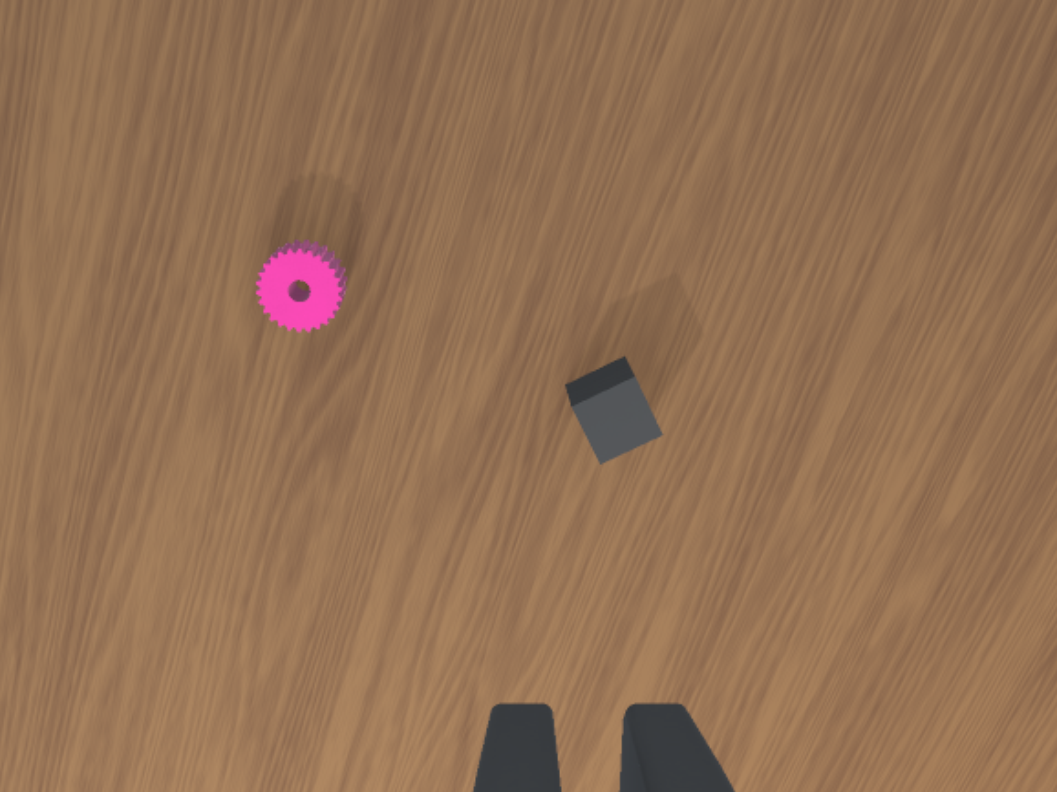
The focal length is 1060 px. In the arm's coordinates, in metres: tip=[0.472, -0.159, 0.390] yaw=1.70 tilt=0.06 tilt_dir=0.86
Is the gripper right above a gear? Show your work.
Gear: pixel (295, 299)
Where the gripper would land: (497, 235)
Gap right in the picture: about -0.079 m
Gap up in the picture: about -0.022 m
Picture right, in the arm's axes = (cos(yaw), sin(yaw)) = (cos(1.70), sin(1.70)) = (-0.129, 0.992)
Picture up, in the arm's axes = (-sin(yaw), cos(yaw)) = (-0.992, -0.129)
Move = gap right * picture right + gap up * picture up = -0.079 * (-0.129, 0.992) + (-0.022) * (-0.992, -0.129) = (0.032, -0.076) m
New position = tip + move = (0.472, -0.159) + (0.032, -0.076) = (0.504, -0.235) m
Length of the move = sqrt(0.032^2 + (-0.076)^2) = 0.082 m
Lined up (within 0.02 m)? 0.082 >= 0.02, so no
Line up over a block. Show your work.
Block: pixel (613, 410)
Where the gripper would land: (497, 235)
Gap right in the picture: about 0.046 m
Gap up in the picture: about -0.064 m
Picture right, in the arm's axes = (cos(yaw), sin(yaw)) = (cos(1.70), sin(1.70)) = (-0.129, 0.992)
Picture up, in the arm's axes = (-sin(yaw), cos(yaw)) = (-0.992, -0.129)
Move = gap right * picture right + gap up * picture up = 0.046 * (-0.129, 0.992) + (-0.064) * (-0.992, -0.129) = (0.058, 0.054) m
New position = tip + move = (0.472, -0.159) + (0.058, 0.054) = (0.530, -0.105) m
Length of the move = sqrt(0.058^2 + 0.054^2) = 0.079 m
Lined up before moving (within 0.02 m)? 0.079 >= 0.02, so no
